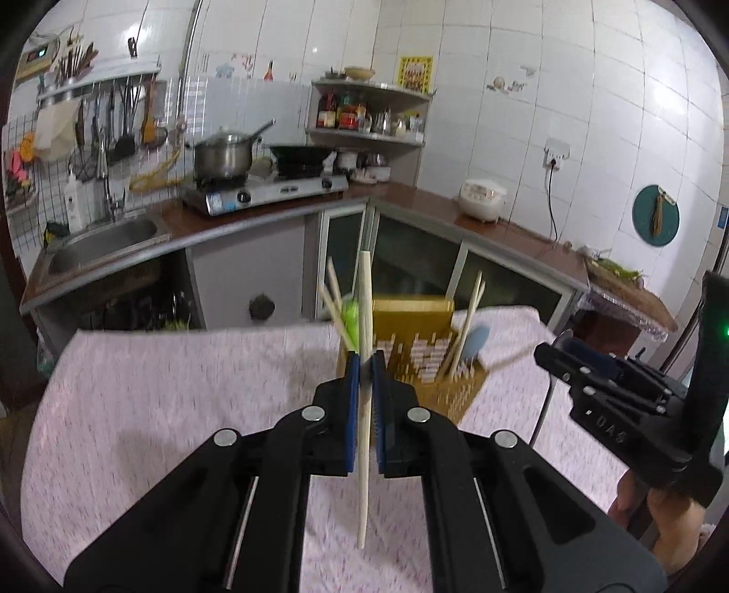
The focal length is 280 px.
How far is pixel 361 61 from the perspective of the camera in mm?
1514

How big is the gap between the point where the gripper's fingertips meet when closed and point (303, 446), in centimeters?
7.0

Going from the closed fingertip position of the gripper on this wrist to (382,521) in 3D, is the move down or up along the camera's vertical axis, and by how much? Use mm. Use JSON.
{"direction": "down", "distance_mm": 211}

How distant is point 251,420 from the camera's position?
0.307 m

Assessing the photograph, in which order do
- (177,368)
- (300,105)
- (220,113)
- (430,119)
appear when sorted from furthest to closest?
(430,119)
(300,105)
(220,113)
(177,368)

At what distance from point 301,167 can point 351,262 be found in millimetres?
567

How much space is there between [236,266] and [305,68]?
125.2 cm

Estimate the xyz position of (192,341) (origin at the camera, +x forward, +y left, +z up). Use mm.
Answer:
(398, 282, -84)

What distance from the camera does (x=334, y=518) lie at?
0.734 feet

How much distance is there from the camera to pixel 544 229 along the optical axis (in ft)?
4.426

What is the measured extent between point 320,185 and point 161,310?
0.940 metres

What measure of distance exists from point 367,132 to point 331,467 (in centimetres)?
168.0

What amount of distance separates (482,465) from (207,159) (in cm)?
112.4

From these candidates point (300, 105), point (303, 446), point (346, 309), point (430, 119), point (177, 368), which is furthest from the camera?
point (430, 119)

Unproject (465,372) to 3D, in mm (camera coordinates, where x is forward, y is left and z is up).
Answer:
(291, -114, -91)

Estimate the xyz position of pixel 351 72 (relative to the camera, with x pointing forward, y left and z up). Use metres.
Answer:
(1.259, 0.075, 1.248)

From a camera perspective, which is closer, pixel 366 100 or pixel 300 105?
pixel 300 105

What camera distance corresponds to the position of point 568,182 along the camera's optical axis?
1.160 metres

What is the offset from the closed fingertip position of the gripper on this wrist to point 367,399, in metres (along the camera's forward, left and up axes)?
(-0.013, -0.002, -0.013)

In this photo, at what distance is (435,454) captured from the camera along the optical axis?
0.058 metres

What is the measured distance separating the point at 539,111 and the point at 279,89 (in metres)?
1.456

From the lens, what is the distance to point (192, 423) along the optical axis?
279 mm

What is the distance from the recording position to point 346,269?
4.883ft

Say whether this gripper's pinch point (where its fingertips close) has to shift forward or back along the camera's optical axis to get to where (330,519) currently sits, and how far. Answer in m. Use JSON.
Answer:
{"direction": "forward", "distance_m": 0.092}

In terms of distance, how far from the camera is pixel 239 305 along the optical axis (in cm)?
109.0

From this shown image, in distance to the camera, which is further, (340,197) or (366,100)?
(366,100)

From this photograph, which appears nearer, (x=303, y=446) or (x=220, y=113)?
(x=303, y=446)
